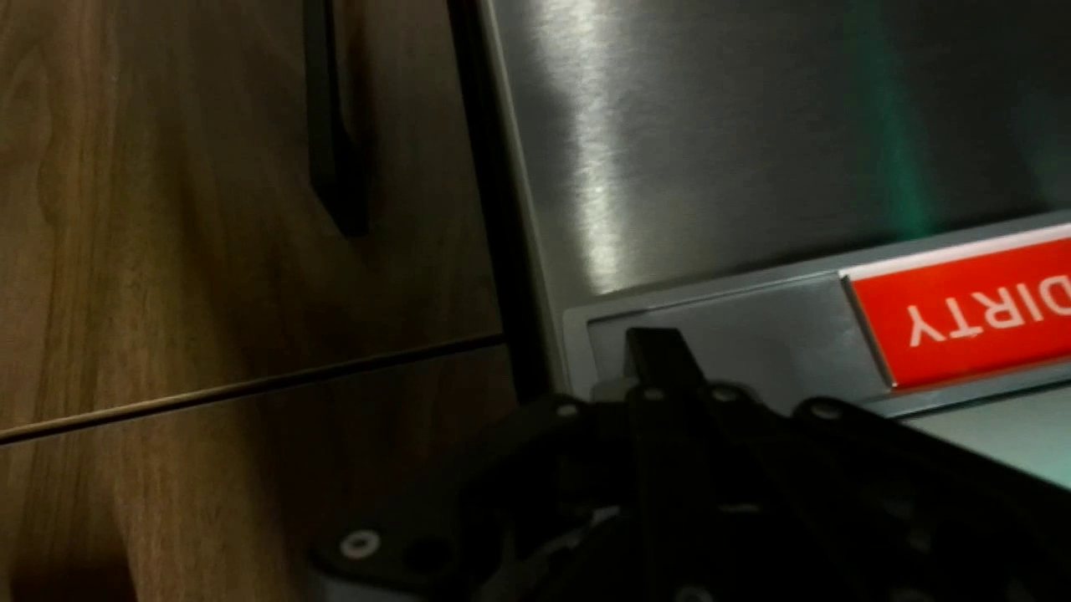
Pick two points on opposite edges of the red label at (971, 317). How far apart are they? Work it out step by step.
True size ≈ 3.6 cm
Endpoints: (960, 259), (983, 372)
Size in the image = √((983 − 960)² + (372 − 259)²) = 115 px
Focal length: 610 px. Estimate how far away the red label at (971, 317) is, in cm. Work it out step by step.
Distance = focal length × true size / size in the image = 610 × 3.6 / 115 = 19.1 cm
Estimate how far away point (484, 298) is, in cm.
22.5
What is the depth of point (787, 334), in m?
0.186
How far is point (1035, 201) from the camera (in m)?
0.204
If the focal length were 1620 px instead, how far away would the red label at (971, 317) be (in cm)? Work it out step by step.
Distance = focal length × true size / size in the image = 1620 × 3.6 / 115 = 50.7 cm
